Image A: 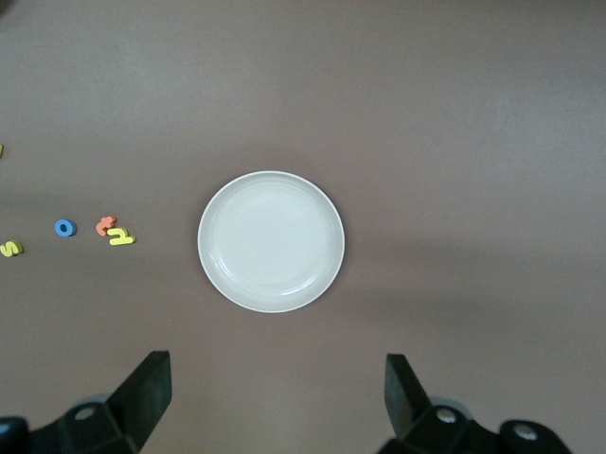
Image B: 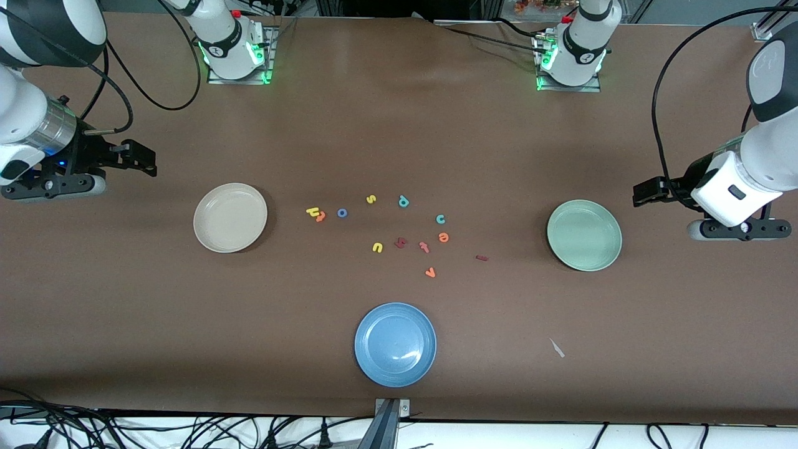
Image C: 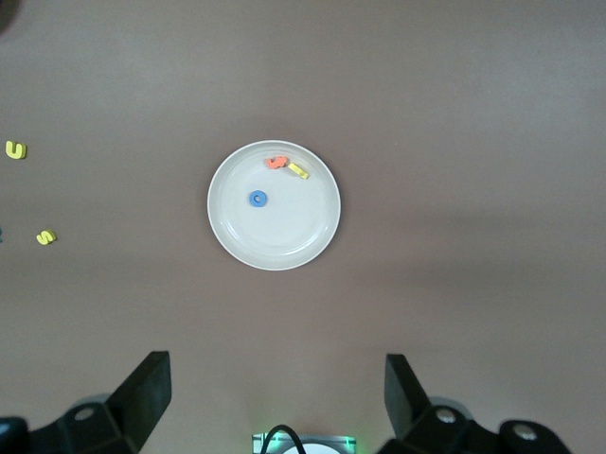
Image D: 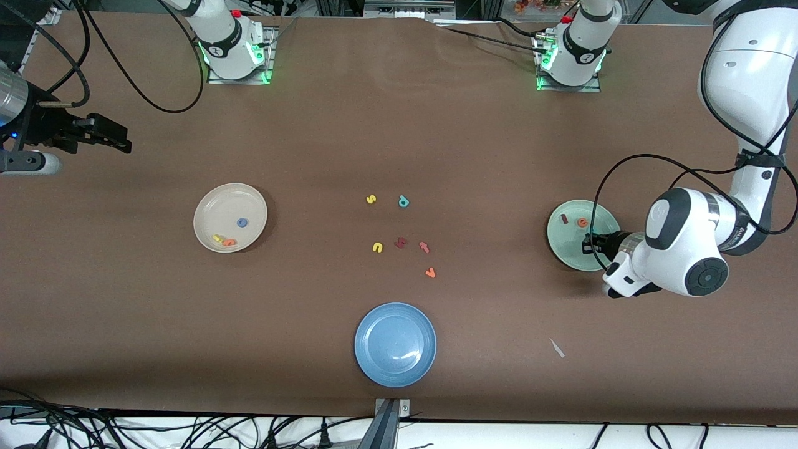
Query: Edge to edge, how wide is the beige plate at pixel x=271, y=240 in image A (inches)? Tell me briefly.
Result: Best guess: 7.9 in.
